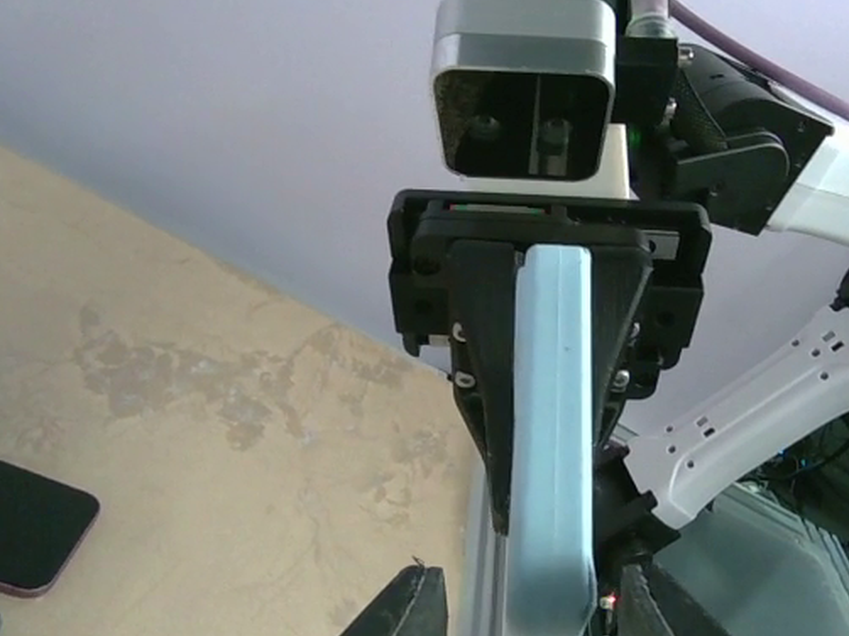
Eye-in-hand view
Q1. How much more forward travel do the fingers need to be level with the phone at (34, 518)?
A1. ~22.7 cm

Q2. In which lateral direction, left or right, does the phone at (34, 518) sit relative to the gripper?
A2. Left

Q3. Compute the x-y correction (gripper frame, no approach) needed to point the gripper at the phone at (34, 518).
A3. 28.4 cm left / 16.8 cm down

